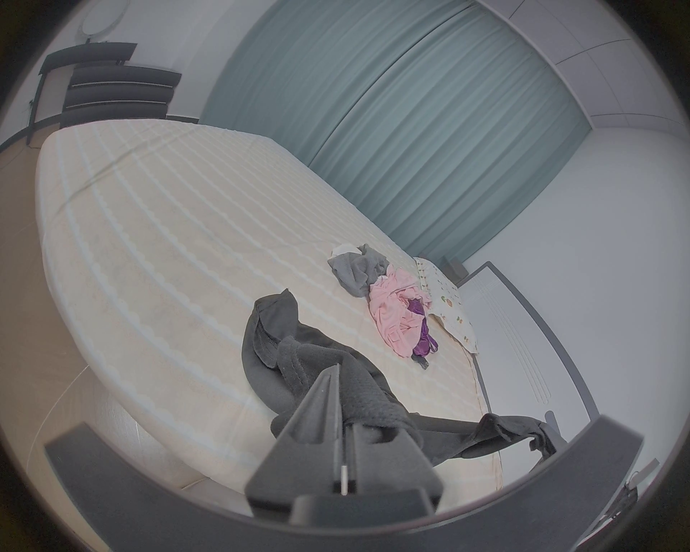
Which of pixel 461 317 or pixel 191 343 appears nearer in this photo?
pixel 191 343

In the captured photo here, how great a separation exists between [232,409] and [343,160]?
5.706 ft

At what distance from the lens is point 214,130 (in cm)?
69.1

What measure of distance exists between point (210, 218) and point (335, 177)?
1.42 meters

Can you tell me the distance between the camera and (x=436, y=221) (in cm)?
153.6

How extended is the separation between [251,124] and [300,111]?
55.6cm

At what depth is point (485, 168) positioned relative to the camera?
1.20 meters

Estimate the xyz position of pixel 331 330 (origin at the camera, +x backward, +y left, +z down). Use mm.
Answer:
(-408, 28, 124)

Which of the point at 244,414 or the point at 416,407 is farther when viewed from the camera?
the point at 416,407

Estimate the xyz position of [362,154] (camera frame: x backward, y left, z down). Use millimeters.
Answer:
(-1407, -151, -1028)

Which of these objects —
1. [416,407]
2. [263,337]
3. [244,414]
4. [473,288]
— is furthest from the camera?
[473,288]

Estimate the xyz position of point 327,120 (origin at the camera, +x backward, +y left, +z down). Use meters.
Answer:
(-1.318, 0.146, -1.333)

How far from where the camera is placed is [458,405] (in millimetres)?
520

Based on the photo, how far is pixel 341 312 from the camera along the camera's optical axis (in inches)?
18.52

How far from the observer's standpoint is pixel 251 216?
47.6 cm

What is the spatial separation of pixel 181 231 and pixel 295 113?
172.0 centimetres

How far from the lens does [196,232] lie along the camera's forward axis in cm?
32.3

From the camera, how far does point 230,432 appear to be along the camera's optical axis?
17.1cm

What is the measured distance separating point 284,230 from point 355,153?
1.28m

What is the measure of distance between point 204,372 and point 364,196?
165.1 cm

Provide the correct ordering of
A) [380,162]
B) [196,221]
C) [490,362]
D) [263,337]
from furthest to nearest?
[380,162] > [490,362] > [196,221] > [263,337]

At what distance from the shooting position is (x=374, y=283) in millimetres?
586

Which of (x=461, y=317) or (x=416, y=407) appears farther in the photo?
(x=461, y=317)
